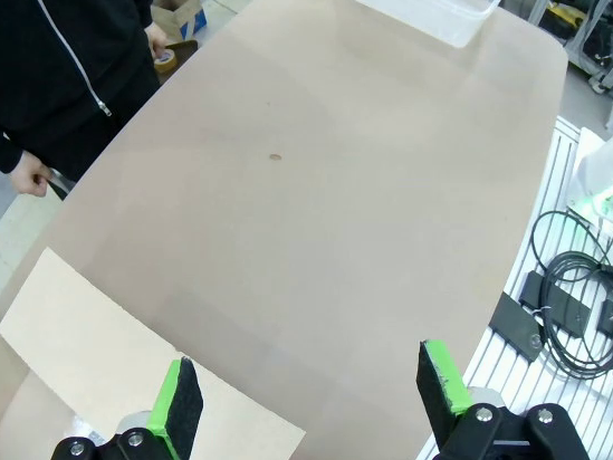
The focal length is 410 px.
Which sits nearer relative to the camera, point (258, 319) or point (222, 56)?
point (258, 319)

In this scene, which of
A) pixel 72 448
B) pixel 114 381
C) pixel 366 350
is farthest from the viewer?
pixel 366 350

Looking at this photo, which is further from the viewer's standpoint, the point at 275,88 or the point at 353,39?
the point at 353,39

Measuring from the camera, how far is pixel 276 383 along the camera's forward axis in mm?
445

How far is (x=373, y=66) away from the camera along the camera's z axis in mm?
624

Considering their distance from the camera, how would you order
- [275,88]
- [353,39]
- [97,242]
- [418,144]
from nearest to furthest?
[97,242], [418,144], [275,88], [353,39]

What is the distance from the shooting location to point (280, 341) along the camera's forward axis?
18.29 inches

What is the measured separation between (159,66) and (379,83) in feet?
5.18

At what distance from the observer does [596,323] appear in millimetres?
603

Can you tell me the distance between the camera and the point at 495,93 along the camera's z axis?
61.0 centimetres

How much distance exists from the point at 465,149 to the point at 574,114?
68.10 inches

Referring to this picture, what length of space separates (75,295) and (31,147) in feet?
1.38

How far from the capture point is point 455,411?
9.7 centimetres

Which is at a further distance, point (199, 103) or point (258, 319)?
point (199, 103)

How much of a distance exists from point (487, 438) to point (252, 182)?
19.22 inches

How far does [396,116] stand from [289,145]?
170 millimetres

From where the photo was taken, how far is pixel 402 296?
1.592 feet

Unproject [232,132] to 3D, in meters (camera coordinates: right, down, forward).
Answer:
(-0.107, -0.144, 0.573)

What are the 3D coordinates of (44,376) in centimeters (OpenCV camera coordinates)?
(-27.4, 15.2, 33.9)

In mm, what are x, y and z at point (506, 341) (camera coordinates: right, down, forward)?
(334, 181, 598)

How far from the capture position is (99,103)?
62.2 cm

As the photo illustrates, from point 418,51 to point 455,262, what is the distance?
0.38m

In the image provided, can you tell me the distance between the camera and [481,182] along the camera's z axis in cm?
54.6
